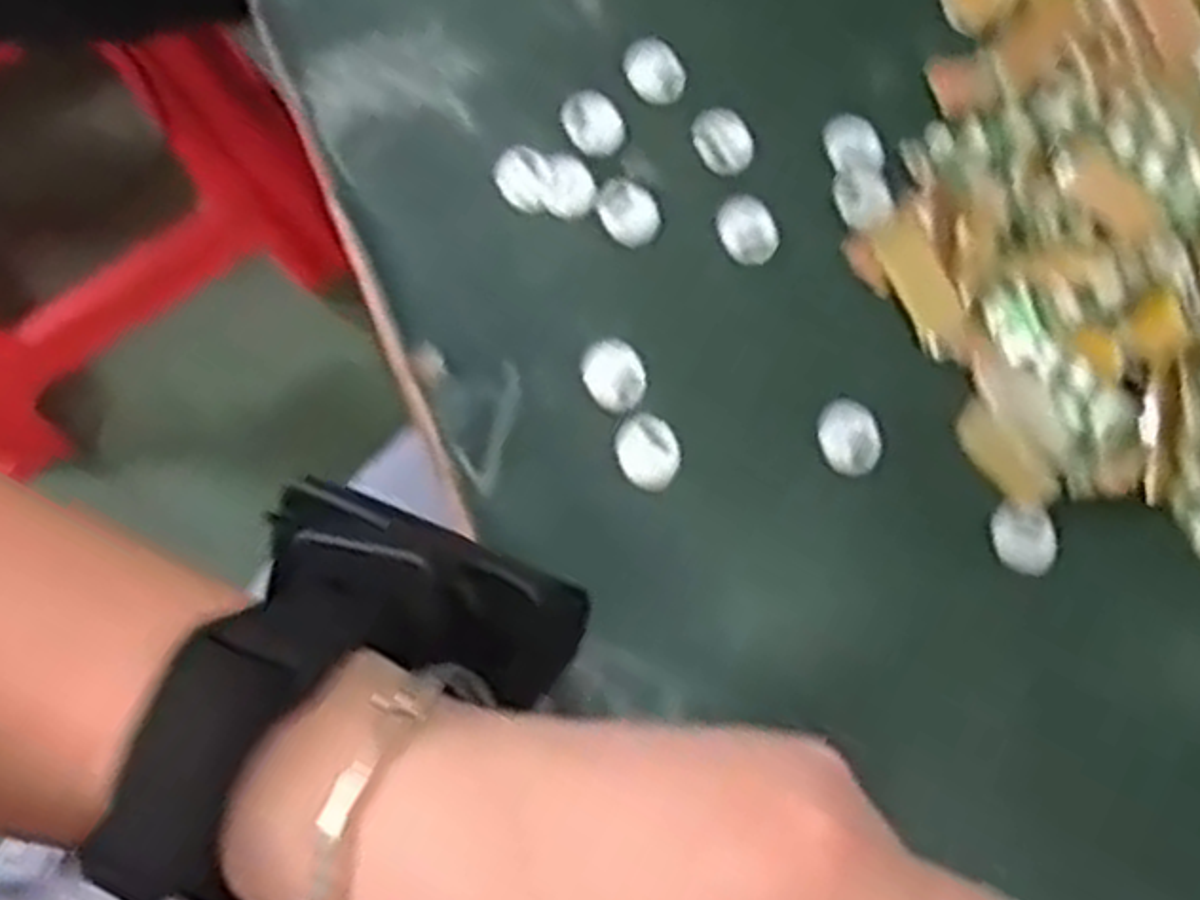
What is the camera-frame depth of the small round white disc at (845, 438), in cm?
39.3
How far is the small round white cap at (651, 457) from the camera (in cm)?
38.9
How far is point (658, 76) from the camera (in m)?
0.436
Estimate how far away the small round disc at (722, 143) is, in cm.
42.8
